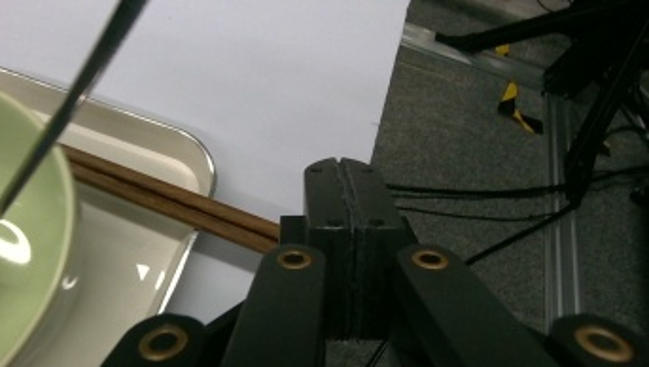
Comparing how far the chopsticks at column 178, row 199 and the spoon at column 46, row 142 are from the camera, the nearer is the spoon.
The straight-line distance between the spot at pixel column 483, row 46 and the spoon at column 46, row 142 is 119.3 centimetres.
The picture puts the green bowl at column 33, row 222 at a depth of 16.6 centimetres.
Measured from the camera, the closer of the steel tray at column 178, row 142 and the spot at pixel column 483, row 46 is the steel tray at column 178, row 142.
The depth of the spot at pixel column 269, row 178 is 21.4 centimetres.
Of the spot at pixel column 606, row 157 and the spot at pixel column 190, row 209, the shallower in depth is the spot at pixel column 190, row 209.
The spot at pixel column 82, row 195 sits 18.8 centimetres from the camera.
